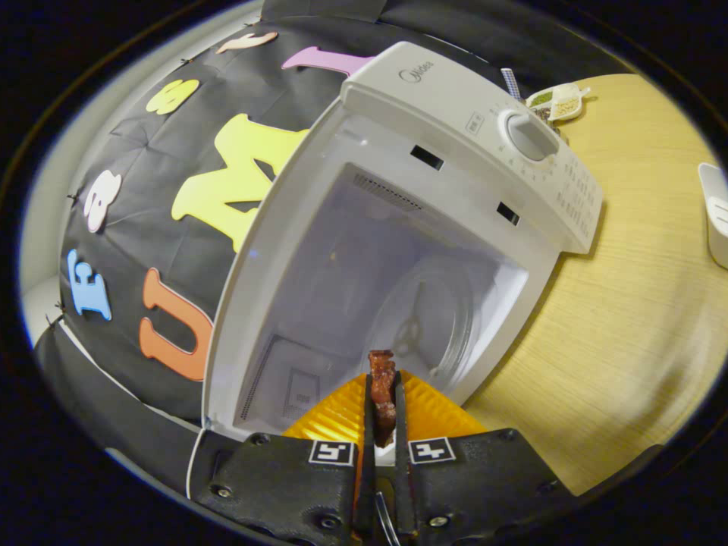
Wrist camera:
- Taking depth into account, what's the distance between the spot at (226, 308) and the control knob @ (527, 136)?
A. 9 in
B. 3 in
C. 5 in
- A
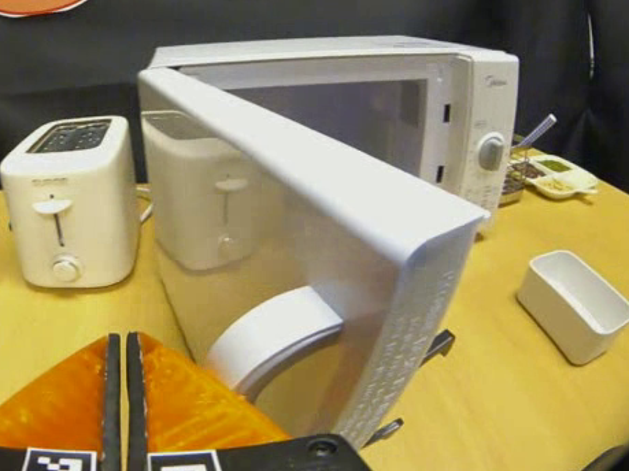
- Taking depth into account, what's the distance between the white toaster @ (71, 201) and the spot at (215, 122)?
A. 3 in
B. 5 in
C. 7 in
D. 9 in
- D
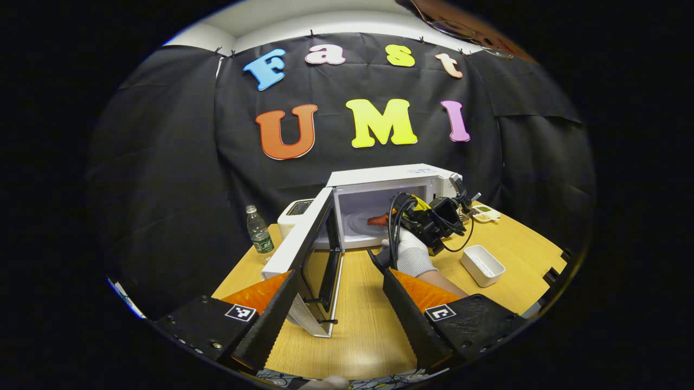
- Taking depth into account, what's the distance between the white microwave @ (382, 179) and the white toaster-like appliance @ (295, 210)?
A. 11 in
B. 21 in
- A
